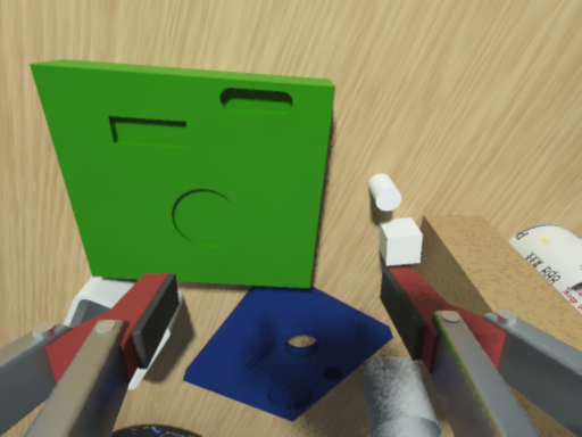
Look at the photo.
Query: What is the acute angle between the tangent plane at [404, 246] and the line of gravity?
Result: 90 degrees
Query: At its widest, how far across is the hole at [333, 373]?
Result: 2.2 cm
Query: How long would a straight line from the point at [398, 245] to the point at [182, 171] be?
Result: 17.4 cm
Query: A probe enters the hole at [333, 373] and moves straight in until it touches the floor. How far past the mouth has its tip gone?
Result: 1.2 cm
